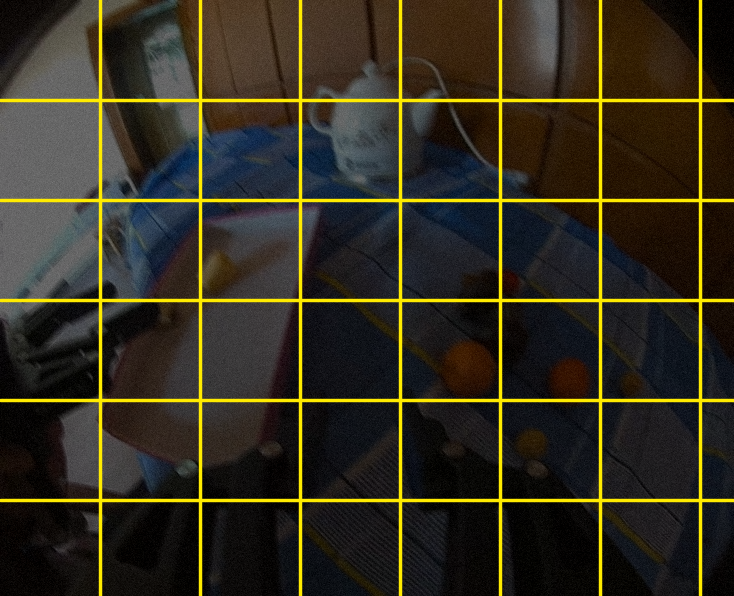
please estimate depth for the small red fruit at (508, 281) 25 cm
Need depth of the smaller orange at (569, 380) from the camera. 17 cm
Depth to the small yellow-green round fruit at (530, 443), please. 16 cm
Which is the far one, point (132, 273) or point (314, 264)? Point (132, 273)
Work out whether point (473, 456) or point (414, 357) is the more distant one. Point (414, 357)
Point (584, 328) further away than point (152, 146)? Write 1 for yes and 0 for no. 0
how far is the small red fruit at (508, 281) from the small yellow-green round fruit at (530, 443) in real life 15 cm
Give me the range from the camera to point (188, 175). 59 cm
